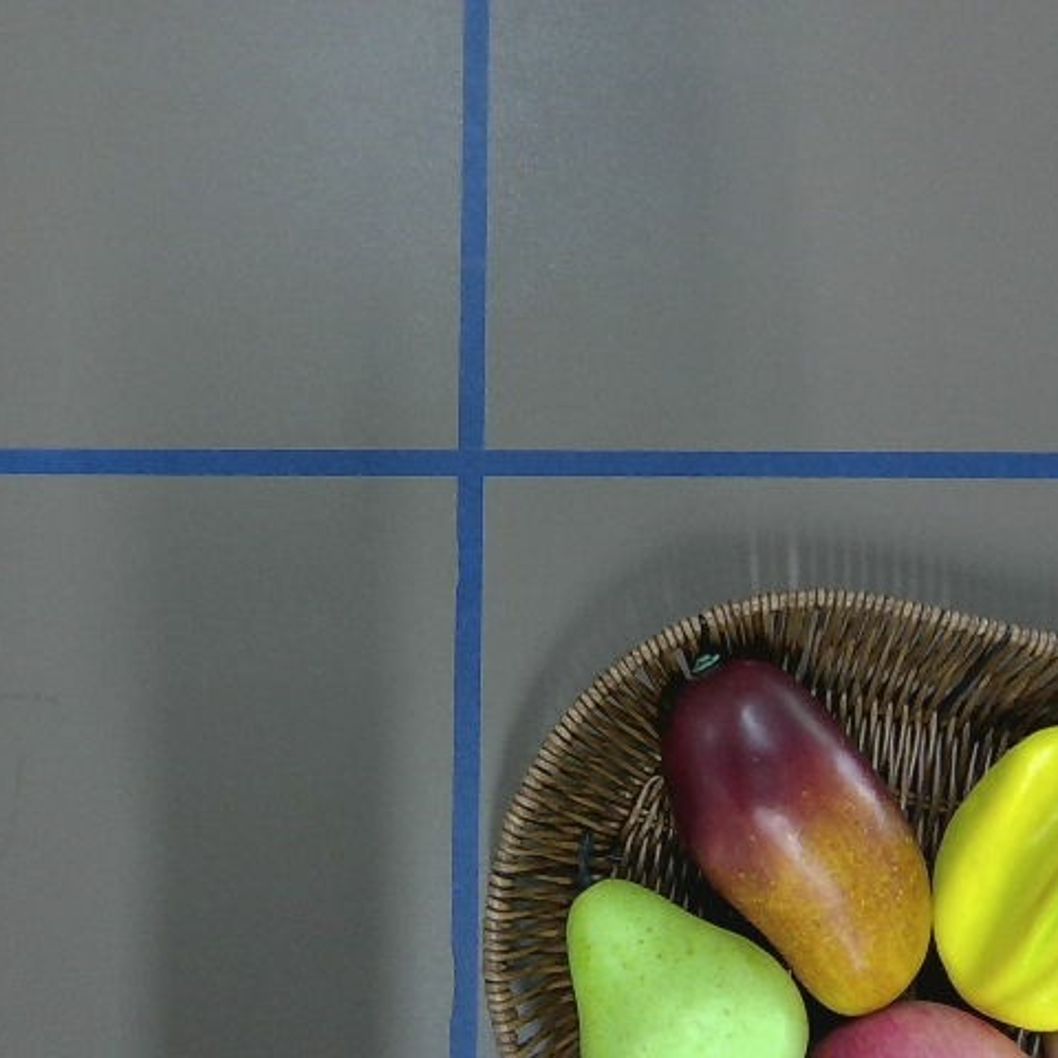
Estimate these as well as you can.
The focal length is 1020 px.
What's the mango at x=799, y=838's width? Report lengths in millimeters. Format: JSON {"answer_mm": 62}
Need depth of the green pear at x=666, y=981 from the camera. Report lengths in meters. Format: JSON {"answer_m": 0.317}
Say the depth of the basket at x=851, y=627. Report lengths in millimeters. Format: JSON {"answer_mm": 351}
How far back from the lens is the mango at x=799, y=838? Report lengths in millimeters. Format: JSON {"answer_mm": 316}
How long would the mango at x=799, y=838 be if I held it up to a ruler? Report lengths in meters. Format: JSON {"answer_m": 0.116}
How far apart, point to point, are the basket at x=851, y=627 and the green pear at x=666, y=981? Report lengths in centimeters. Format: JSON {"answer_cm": 13.2}
